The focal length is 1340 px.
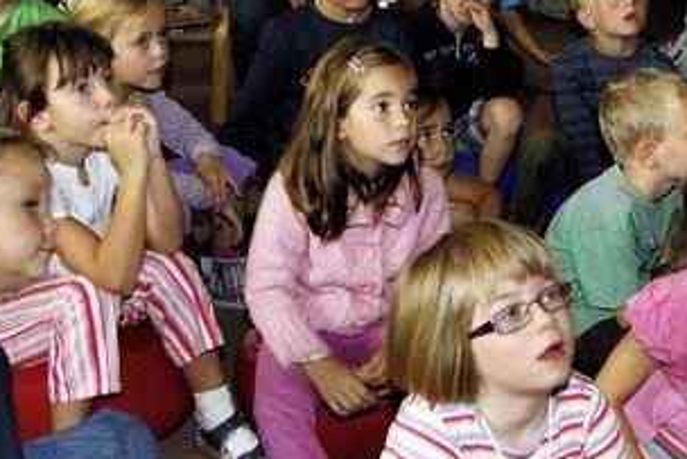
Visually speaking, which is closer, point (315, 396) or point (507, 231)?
point (507, 231)

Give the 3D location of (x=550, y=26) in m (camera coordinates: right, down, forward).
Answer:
(0.88, -0.87, 5.63)

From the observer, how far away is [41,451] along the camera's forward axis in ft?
7.03

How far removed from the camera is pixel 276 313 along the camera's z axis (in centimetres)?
245

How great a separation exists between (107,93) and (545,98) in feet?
7.41

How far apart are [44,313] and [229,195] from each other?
0.72 meters

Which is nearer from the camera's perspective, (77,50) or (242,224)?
(77,50)

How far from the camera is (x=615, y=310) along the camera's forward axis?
2598 millimetres

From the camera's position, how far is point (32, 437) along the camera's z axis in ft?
8.14

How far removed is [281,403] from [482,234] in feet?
2.55

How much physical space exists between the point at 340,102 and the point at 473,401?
0.84 meters

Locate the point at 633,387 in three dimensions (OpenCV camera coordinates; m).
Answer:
(0.50, 0.27, 2.27)

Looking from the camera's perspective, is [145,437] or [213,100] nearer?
[145,437]

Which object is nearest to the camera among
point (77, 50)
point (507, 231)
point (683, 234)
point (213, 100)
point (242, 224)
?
point (507, 231)

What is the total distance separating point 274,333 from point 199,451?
1.42ft

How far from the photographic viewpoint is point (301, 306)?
2.53 meters

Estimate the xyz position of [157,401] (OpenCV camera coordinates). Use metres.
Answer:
(-0.36, 0.33, 2.69)

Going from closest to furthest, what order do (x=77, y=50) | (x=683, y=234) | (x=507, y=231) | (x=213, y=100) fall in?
(x=507, y=231) < (x=683, y=234) < (x=77, y=50) < (x=213, y=100)

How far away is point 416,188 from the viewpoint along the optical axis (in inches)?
101

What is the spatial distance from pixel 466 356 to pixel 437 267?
0.12m

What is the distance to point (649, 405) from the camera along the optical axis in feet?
7.81

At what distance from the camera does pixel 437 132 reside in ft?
10.2

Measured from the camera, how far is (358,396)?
237 centimetres
